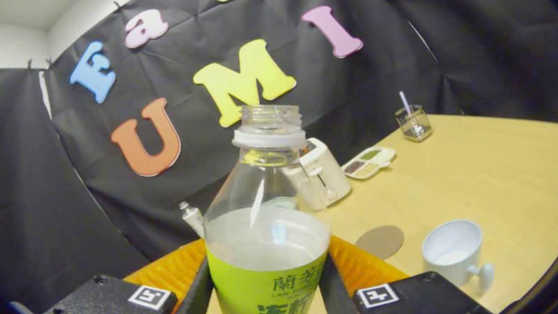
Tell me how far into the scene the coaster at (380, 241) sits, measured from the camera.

33.8 centimetres

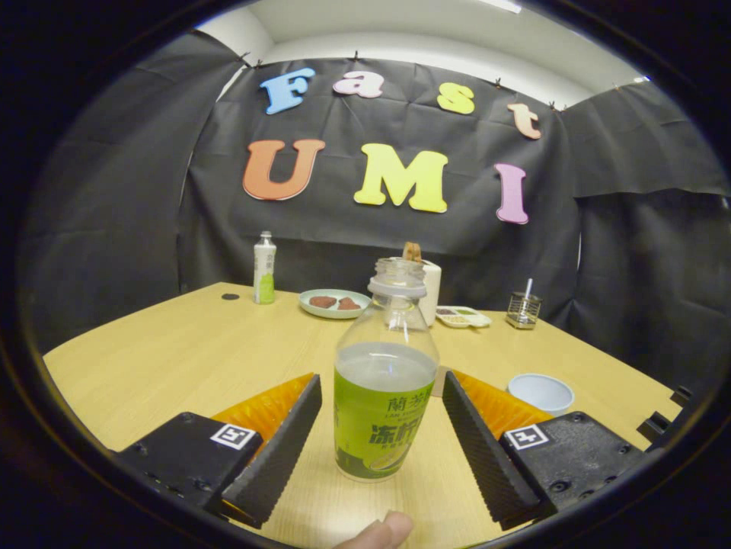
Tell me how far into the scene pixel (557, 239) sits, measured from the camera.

85.8 centimetres

